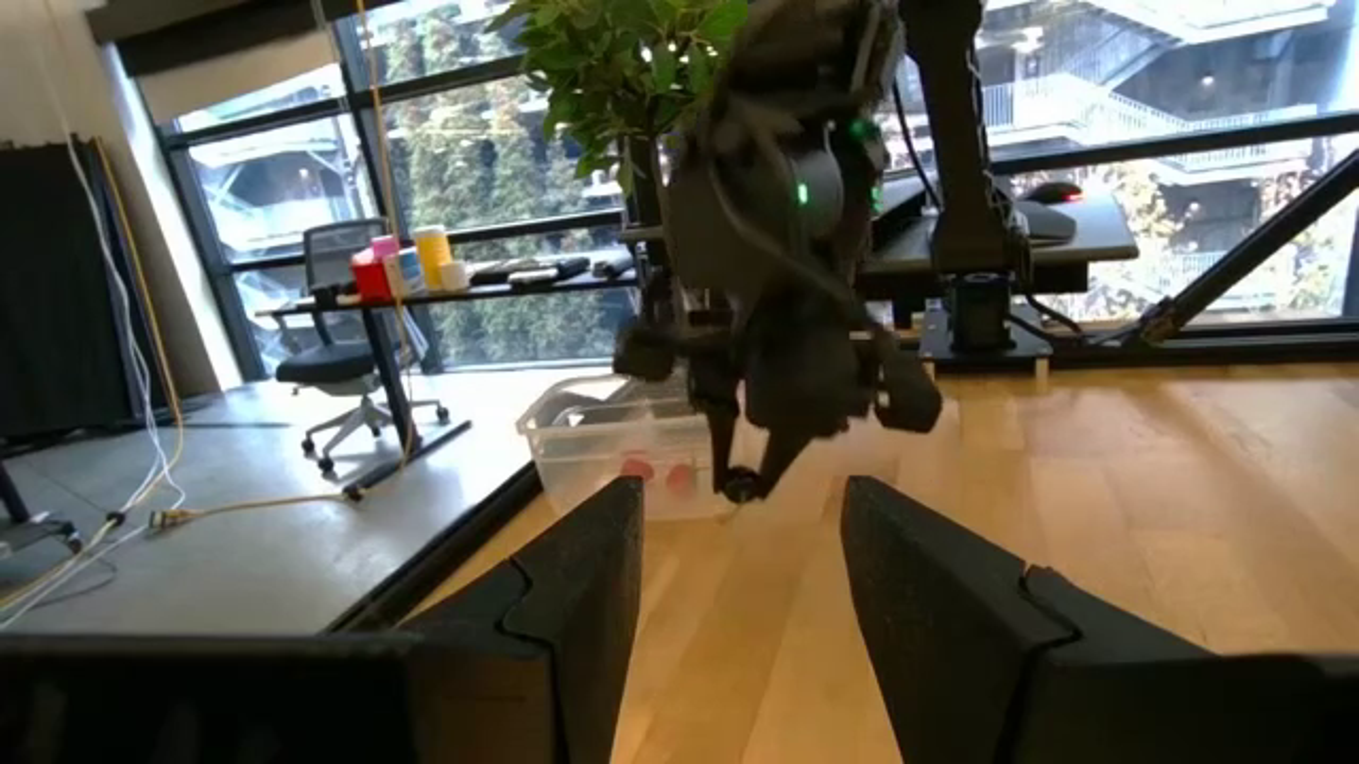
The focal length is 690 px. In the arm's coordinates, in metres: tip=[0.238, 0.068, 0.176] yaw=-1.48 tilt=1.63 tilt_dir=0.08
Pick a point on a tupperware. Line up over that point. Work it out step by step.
Tupperware: pixel (616, 442)
Going straight down, the gripper lands: below the picture
Offset right in the picture ≈ -0.070 m
Offset up in the picture ≈ 0.322 m
Picture right, in the arm's axes = (cos(yaw), sin(yaw)) = (cos(-1.48), sin(-1.48)) = (0.091, -0.996)
Picture up, in the arm's axes = (-sin(yaw), cos(yaw)) = (0.996, 0.091)
Move = offset right * picture right + offset up * picture up = -0.070 * (0.091, -0.996) + 0.322 * (0.996, 0.091) = (0.314, 0.099) m
Goal = tip + move = (0.238, 0.068) + (0.314, 0.099) = (0.552, 0.167) m
Length of the move = sqrt(0.314^2 + 0.099^2) = 0.329 m
Lined up already (within 0.02 m)? 0.329 >= 0.02, so no
